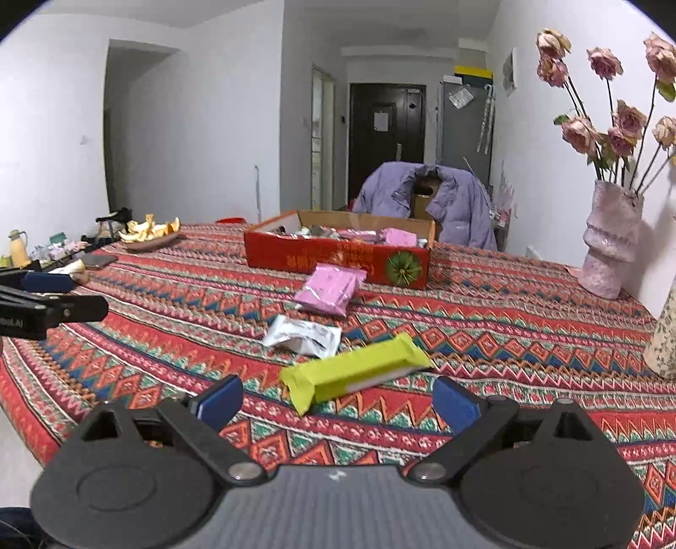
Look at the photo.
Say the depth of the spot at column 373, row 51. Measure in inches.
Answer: 134.9
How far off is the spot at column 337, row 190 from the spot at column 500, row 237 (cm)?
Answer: 312.8
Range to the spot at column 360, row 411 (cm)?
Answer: 26.3
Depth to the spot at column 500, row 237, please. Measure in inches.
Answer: 75.3
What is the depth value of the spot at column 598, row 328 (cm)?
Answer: 38.1
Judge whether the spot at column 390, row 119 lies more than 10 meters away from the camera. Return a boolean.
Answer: false
